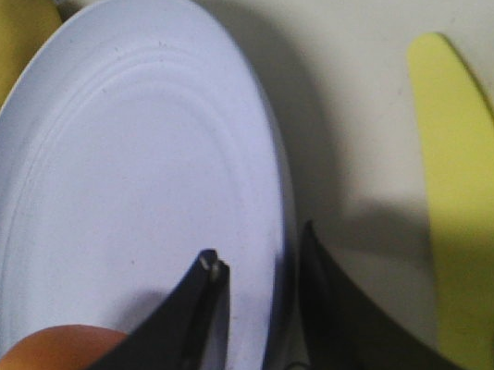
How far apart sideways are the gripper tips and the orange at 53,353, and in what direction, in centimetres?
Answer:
Probably 6.0 centimetres to the left.
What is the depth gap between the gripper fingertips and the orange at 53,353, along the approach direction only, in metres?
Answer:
Close to 0.005 metres.
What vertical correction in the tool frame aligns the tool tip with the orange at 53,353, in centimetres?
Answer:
You'd move 2.8 centimetres down.
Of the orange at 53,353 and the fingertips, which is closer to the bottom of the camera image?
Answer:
The orange at 53,353 is closer to the bottom edge than the fingertips.
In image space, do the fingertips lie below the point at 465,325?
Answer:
No.
